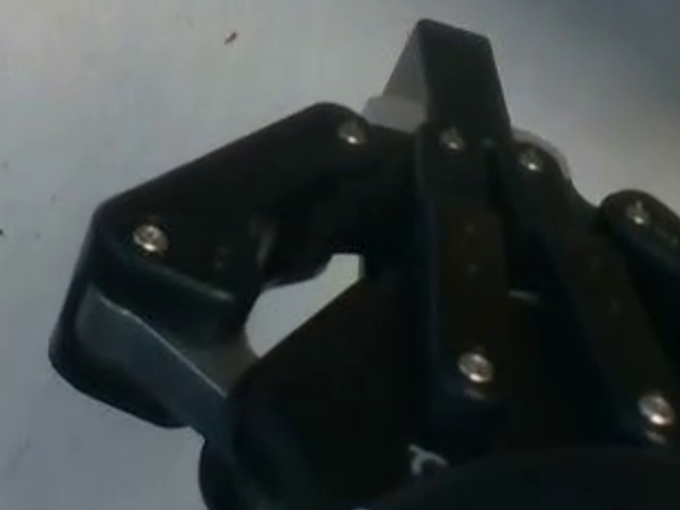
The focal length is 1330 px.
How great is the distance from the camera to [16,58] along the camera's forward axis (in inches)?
14.41

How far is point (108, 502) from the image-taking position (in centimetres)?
40.2

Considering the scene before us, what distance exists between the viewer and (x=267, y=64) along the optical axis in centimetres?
37.5

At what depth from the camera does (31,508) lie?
1.312 feet

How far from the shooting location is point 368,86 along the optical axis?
380 millimetres

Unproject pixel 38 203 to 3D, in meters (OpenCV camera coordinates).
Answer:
(-0.086, -0.015, 0.377)

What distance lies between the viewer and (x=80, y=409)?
39.4 cm

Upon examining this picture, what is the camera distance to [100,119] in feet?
1.224

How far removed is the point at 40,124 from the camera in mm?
371

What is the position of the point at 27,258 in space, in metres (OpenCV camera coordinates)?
(-0.090, 0.001, 0.380)

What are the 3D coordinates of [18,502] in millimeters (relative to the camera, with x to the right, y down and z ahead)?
(-97, 75, 399)

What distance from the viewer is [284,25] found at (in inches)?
14.69
